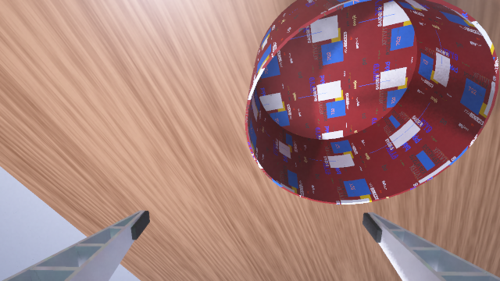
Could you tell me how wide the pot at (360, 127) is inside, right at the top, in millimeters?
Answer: 200
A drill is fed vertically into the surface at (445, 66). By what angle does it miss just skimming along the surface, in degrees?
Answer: 1
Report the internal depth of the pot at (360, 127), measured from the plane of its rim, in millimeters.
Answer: 120
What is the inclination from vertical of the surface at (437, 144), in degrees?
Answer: 0
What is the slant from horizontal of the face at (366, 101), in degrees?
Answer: 0
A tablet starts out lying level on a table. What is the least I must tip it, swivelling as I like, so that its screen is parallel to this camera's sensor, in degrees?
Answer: 36
